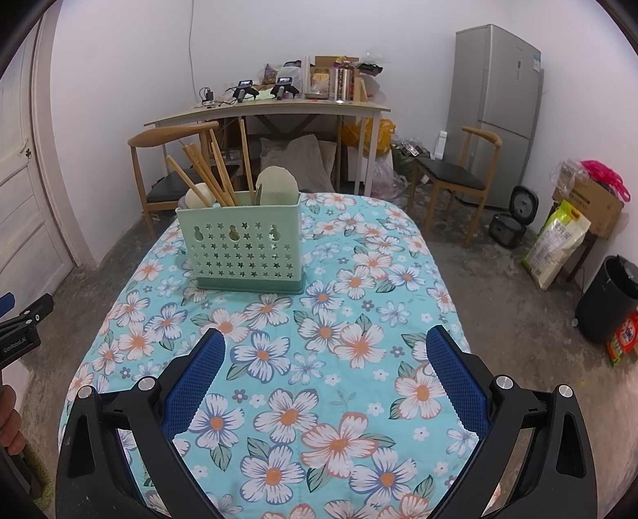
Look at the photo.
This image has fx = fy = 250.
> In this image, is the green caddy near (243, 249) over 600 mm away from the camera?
No.
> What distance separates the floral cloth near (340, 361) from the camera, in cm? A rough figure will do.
29 cm.
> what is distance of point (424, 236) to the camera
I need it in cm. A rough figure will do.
134 cm.
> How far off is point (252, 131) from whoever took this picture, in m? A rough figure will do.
1.93 m.
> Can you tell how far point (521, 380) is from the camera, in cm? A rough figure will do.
68 cm.
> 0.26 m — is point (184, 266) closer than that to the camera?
No.
